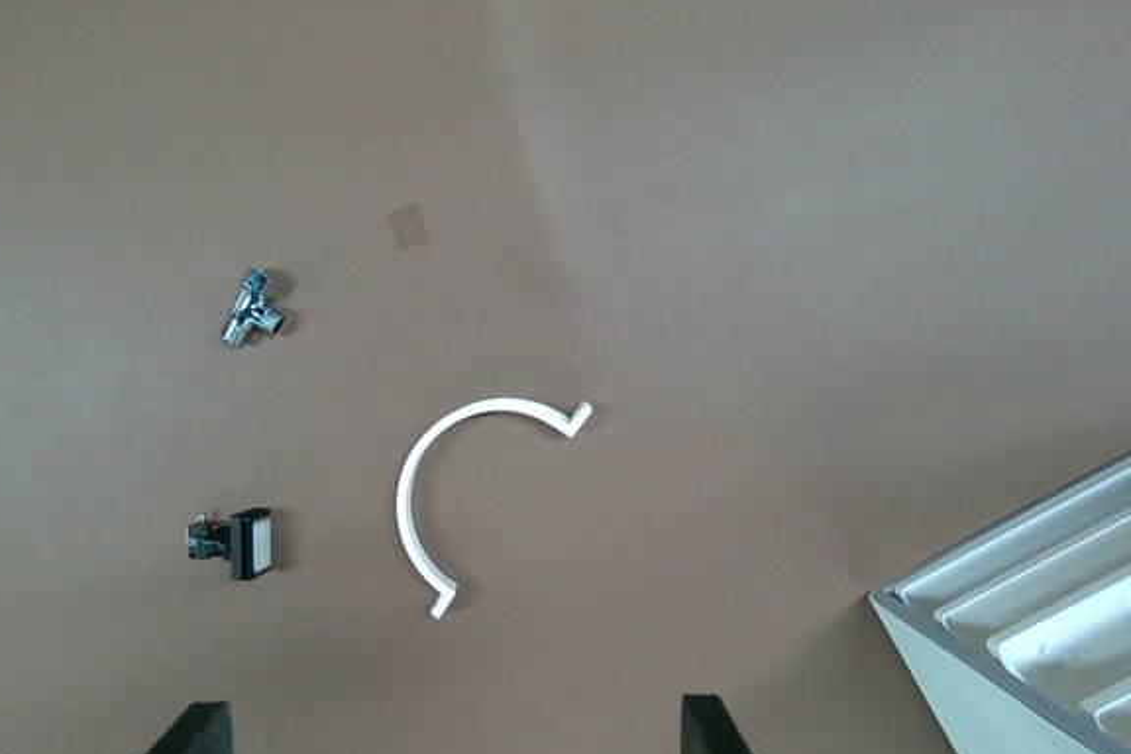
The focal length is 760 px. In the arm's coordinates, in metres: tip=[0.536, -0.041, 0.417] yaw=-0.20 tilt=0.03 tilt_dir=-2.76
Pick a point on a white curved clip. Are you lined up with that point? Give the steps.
White curved clip: pixel (566, 423)
Spot straight below the gripper: (510, 450)
Offset right in the image ≈ 0.042 m
Offset up in the image ≈ 0.023 m
Image right, in the arm's axes = (cos(yaw), sin(yaw)) = (cos(-0.20), sin(-0.20)) = (0.980, -0.199)
Image up, in the arm's axes = (-sin(yaw), cos(yaw)) = (0.199, 0.980)
Move = offset right × image right + offset up × image up = 0.042 × (0.980, -0.199) + 0.023 × (0.199, 0.980) = (0.046, 0.014) m
New position = tip + move = (0.536, -0.041) + (0.046, 0.014) = (0.582, -0.027) m
Distance to move = √(0.046² + 0.014²) = 0.048 m
Lined up (within 0.02 m)? 0.048 ≥ 0.02, so no
